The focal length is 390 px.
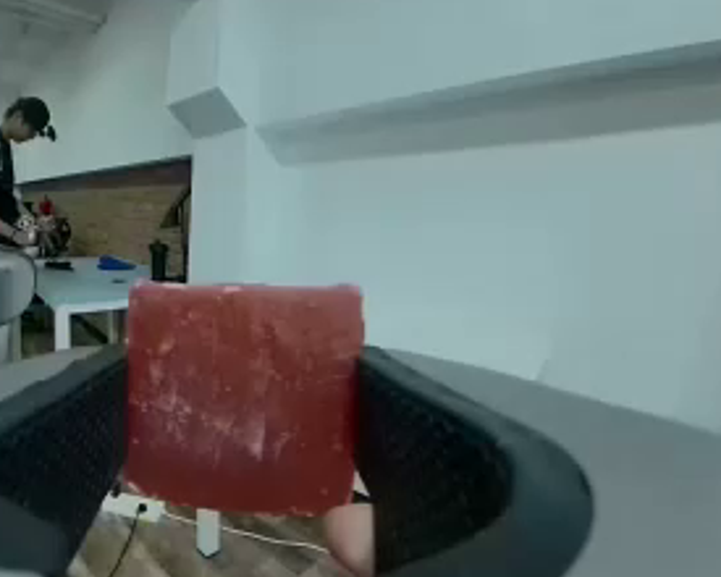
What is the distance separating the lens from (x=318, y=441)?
119 mm

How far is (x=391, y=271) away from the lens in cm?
139.6

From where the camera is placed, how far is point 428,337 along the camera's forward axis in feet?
4.46

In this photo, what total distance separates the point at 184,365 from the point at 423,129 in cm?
128.5

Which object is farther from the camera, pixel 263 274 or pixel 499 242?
pixel 263 274

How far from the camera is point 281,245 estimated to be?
1.65 meters

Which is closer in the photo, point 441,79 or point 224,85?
point 441,79

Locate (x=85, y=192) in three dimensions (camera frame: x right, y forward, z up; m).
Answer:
(-2.430, 2.920, 0.722)

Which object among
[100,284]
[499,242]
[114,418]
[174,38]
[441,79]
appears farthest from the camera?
[100,284]

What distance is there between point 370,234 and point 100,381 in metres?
1.34

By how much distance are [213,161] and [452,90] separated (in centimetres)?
105.2

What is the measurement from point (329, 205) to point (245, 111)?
51.1 centimetres

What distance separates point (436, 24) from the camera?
986mm

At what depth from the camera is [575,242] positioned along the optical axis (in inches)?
42.76

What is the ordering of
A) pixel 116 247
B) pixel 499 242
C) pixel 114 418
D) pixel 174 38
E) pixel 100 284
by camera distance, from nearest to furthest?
pixel 114 418 → pixel 499 242 → pixel 174 38 → pixel 100 284 → pixel 116 247

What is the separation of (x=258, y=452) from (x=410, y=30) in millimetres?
1230

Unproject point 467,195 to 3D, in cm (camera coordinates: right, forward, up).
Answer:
(33.4, 121.5, 26.8)

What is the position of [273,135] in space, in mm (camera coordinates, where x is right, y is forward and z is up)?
(-348, 1541, 628)

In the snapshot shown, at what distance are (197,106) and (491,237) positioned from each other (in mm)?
1234

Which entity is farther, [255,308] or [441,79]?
[441,79]

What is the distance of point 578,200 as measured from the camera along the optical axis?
1.06 m

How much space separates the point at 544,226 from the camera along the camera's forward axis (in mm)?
1122

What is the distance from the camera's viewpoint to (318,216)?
152.5 cm
